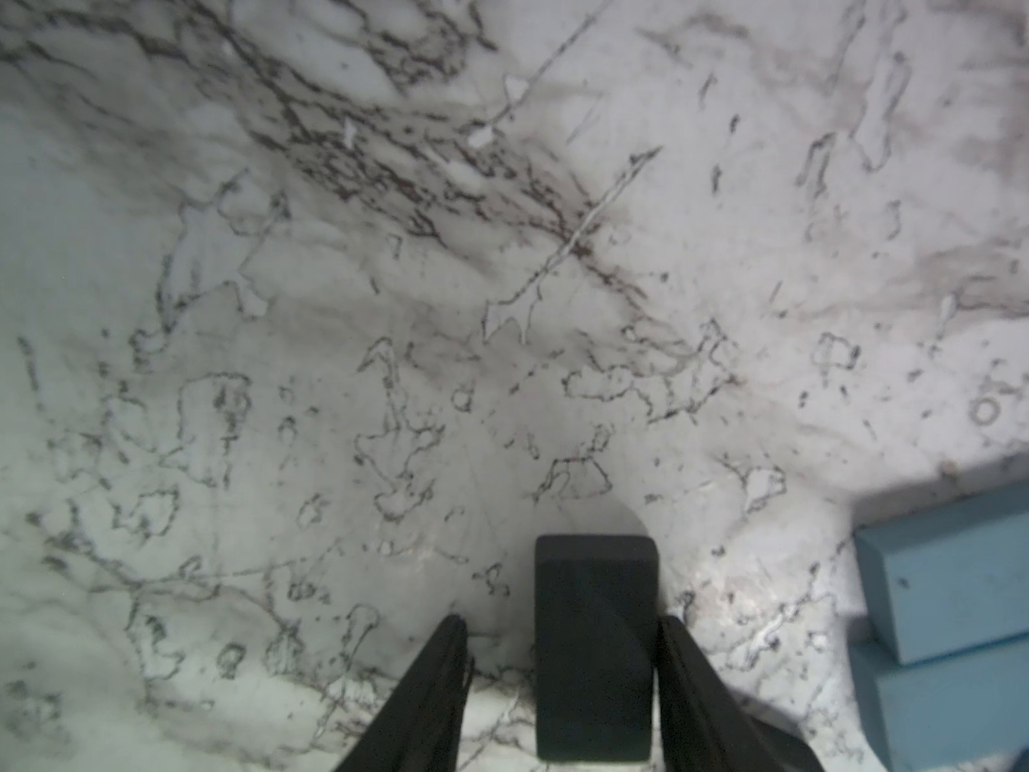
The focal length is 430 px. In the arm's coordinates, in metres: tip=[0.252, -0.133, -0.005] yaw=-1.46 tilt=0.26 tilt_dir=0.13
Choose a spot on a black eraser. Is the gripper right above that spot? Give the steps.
Black eraser: pixel (593, 642)
Where the gripper would land: (554, 637)
Offset right in the image ≈ 0.008 m
Offset up in the image ≈ 0.006 m
Image right, in the arm's axes = (cos(yaw), sin(yaw)) = (cos(-1.46), sin(-1.46)) = (0.111, -0.994)
Image up, in the arm's axes = (-sin(yaw), cos(yaw)) = (0.994, 0.111)
Move = offset right × image right + offset up × image up = 0.008 × (0.111, -0.994) + 0.006 × (0.994, 0.111) = (0.007, -0.007) m
Target = tip + move = (0.252, -0.133) + (0.007, -0.007) = (0.259, -0.140) m
Distance to move = √(0.007² + (-0.007)²) = 0.010 m
Lined up (within 0.02 m)? 0.010 < 0.02, so yes
